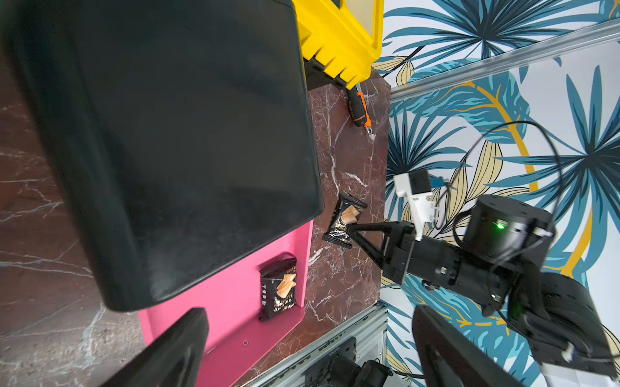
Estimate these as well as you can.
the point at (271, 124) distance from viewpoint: 18.2 centimetres.
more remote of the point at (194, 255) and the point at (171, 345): The point at (194, 255).
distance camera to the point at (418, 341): 9.0 centimetres.
